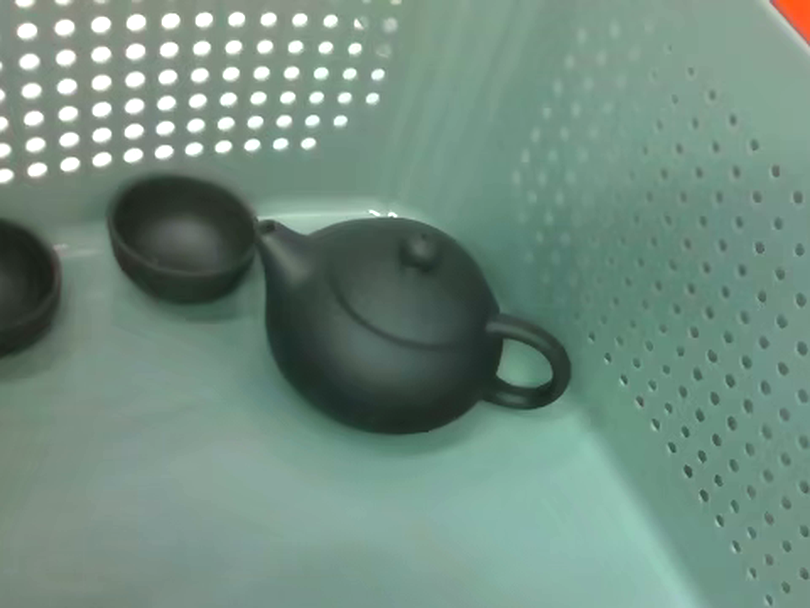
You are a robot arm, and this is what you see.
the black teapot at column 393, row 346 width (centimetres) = 8.9
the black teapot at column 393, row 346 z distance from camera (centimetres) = 33.7
